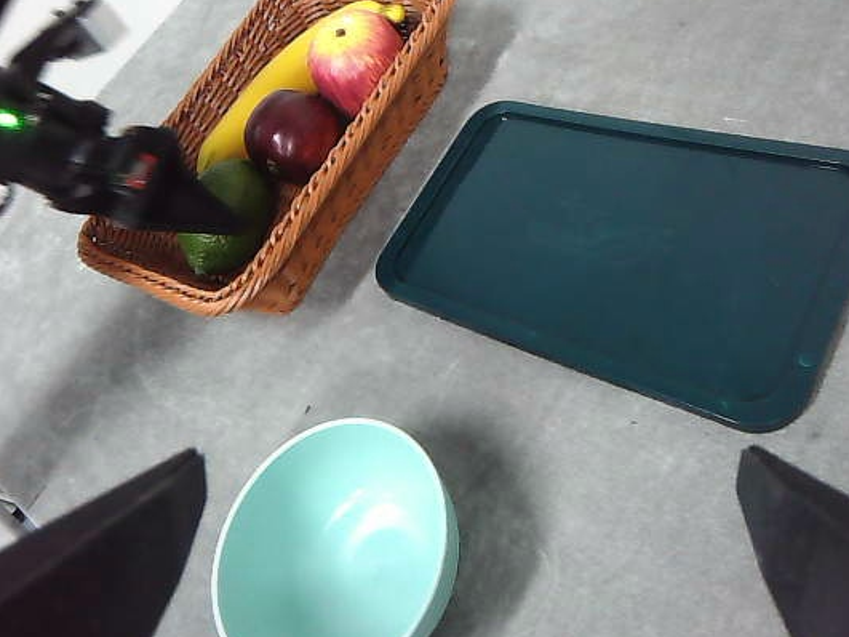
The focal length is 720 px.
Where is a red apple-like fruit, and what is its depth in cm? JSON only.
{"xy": [354, 55], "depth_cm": 48.7}
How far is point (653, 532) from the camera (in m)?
0.327
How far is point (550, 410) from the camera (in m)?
0.377
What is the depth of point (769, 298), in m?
0.358
